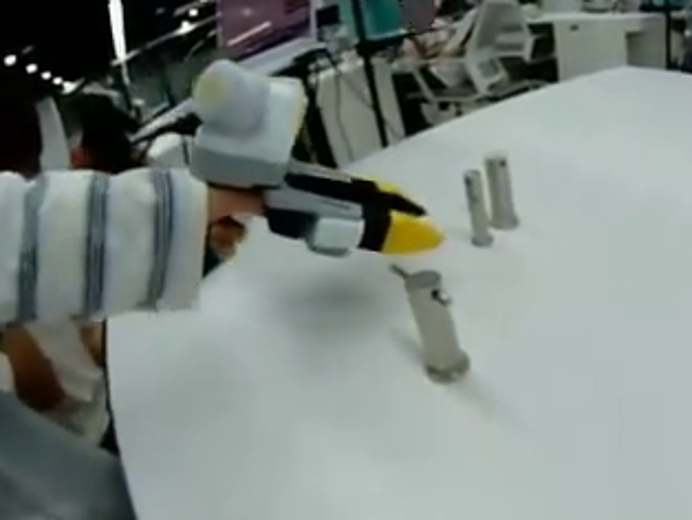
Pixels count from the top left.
The point at 655,104 to the point at 239,225, how far? Report lengths in millimetres.

671 mm

From where this photo was taken, how far away is the point at 239,225? Report lengths in millimetres.

329 mm

Which is closest to the camera between the point at 655,104 and the point at 153,60?

The point at 655,104

The point at 558,358 vs the point at 675,84: is the first one nearer the camera?

Yes

Find the difference in distance from the camera, the point at 184,395 versus the point at 450,347. Report lengths in millimetres.

89 mm

